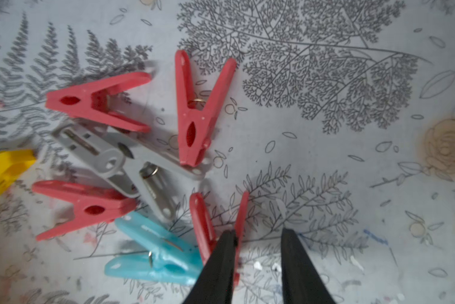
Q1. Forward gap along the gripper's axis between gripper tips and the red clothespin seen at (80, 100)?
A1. 4.3 centimetres

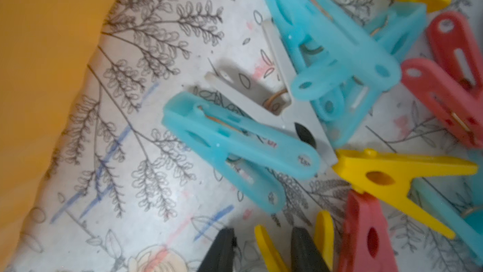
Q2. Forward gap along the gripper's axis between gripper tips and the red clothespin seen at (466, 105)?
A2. 1.0 centimetres

